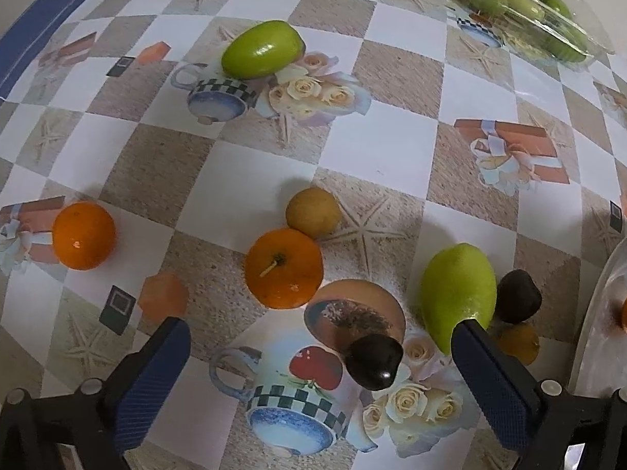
width (the small orange at <282, 265>) = 0.04 meters
the small orange at <282, 265> depth (from camera) = 0.13 meters
estimated depth of the dark fruit at <519, 295> = 0.14 meters
direct distance the dark fruit at <519, 295>–the small orange at <282, 265> = 0.12 meters
